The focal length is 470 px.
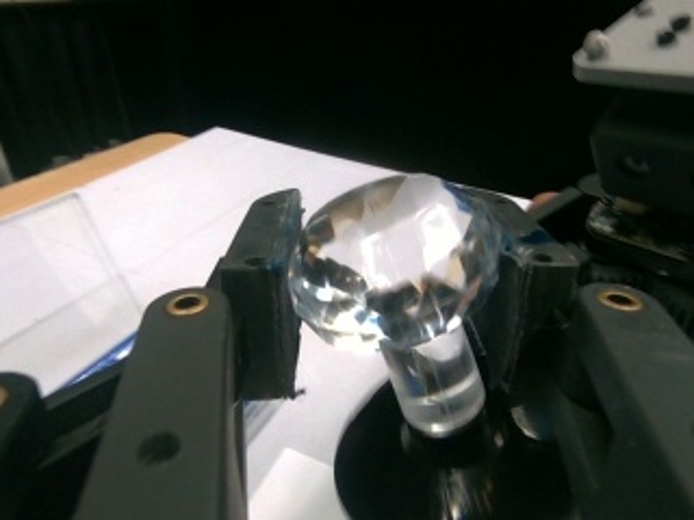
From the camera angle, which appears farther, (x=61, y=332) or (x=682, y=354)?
(x=61, y=332)

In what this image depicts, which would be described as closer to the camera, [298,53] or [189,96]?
[298,53]

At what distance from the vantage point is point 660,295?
5.25 inches

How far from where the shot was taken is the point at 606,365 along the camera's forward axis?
0.063 metres

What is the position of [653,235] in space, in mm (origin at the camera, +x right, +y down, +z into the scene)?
(88, -7, 132)

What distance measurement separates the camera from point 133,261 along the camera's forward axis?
1.166 feet

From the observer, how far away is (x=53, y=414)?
6.6 centimetres

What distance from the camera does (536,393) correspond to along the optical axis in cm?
8.7

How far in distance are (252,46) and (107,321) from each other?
3.024 ft

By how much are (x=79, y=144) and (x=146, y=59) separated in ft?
3.318

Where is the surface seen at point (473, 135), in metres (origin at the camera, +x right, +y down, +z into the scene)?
(0.210, -0.206, 0.774)

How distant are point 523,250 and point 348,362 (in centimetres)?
21.1

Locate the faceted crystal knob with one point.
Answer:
[395, 261]

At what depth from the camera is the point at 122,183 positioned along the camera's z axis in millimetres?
464

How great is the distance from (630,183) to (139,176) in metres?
0.458

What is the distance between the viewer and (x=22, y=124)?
1.874 meters

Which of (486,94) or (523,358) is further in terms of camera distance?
(486,94)

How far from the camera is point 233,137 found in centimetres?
58.4
